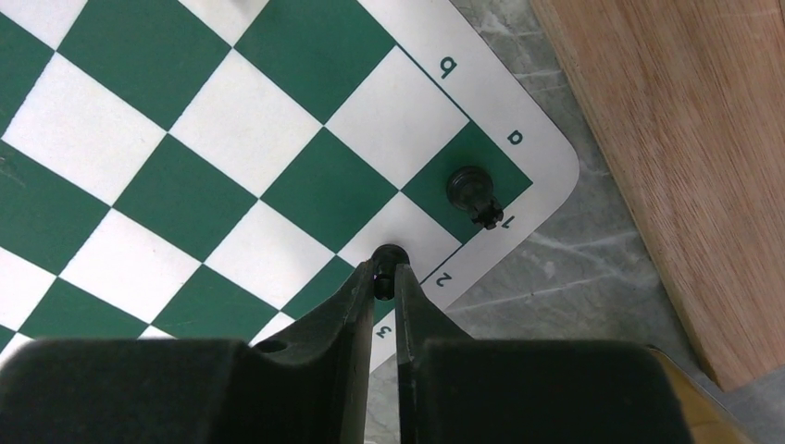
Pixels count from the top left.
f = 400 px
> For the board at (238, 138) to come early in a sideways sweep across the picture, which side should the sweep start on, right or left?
left
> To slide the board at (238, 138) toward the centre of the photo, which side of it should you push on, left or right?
left
